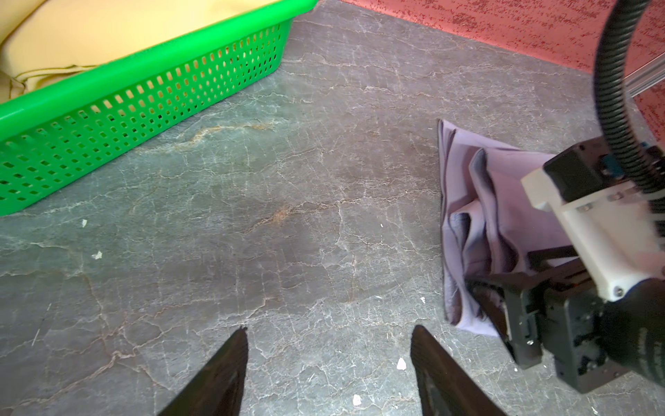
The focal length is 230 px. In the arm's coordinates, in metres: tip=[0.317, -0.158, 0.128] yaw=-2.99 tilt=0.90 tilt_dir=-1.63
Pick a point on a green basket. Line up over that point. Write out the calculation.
Green basket: pixel (72, 124)
Going straight down, the gripper lands at: (295, 325)
Offset right in the picture ~ -0.156 m
Offset up in the picture ~ 0.112 m
Picture right, in the arm's axes = (cos(yaw), sin(yaw)) = (cos(-2.99), sin(-2.99)) = (-0.989, -0.151)
Picture up, in the arm's axes = (-sin(yaw), cos(yaw)) = (0.151, -0.989)
Move = offset right * picture right + offset up * picture up = -0.156 * (-0.989, -0.151) + 0.112 * (0.151, -0.989) = (0.171, -0.087) m
Target = tip + move = (0.317, -0.158) + (0.171, -0.087) = (0.488, -0.245) m
Distance to move = sqrt(0.171**2 + (-0.087)**2) = 0.192 m
Lined up before moving (within 0.02 m)? 0.192 >= 0.02, so no
